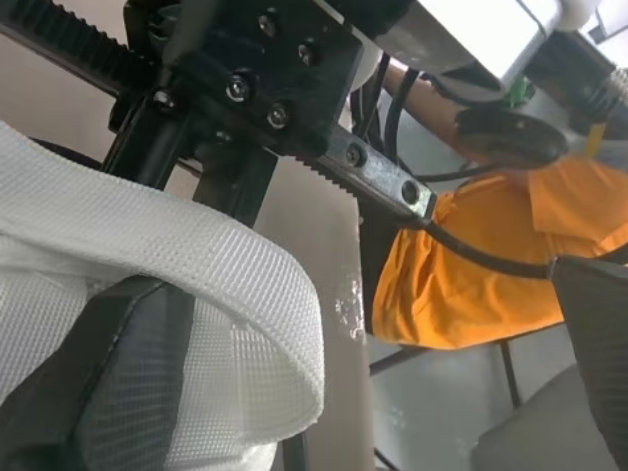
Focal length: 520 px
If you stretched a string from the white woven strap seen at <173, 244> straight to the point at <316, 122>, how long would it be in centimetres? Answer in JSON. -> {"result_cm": 3.7}
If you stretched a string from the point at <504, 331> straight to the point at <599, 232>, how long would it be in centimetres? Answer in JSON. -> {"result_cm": 23.2}
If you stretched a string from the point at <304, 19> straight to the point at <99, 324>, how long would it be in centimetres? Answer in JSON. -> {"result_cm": 6.6}
